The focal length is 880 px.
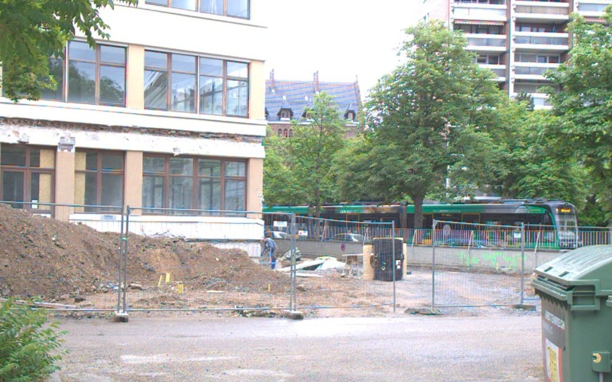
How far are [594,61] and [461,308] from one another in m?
20.9

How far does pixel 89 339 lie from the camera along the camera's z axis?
12986 millimetres

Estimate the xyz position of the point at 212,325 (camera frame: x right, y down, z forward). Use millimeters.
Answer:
(-1664, 2269, 15365)

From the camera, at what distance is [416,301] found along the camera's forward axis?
73.8 ft

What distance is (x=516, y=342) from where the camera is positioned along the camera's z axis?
13645 mm

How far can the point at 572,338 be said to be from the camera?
19.5 ft

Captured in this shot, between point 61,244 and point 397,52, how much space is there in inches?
1255

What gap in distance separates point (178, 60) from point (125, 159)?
17.6ft

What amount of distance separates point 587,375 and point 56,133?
31246 millimetres

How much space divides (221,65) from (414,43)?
13.8m

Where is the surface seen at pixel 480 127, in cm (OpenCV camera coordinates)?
(1001, -347, 5084)

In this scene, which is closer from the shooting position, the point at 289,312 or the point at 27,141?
the point at 289,312

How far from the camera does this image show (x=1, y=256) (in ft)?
65.9

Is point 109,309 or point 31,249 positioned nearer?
point 109,309

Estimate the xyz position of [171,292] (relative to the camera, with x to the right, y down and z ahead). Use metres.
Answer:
(-3.43, 2.47, 22.18)

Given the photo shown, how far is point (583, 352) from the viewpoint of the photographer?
575 cm

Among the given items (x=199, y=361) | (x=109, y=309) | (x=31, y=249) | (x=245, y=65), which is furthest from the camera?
(x=245, y=65)

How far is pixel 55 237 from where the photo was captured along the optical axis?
74.0ft

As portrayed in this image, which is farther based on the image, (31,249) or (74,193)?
(74,193)

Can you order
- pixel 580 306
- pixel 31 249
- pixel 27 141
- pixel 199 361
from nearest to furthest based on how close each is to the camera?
pixel 580 306 → pixel 199 361 → pixel 31 249 → pixel 27 141

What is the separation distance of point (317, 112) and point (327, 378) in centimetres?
5003

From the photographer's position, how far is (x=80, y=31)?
24.4 feet

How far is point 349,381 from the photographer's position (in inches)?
379
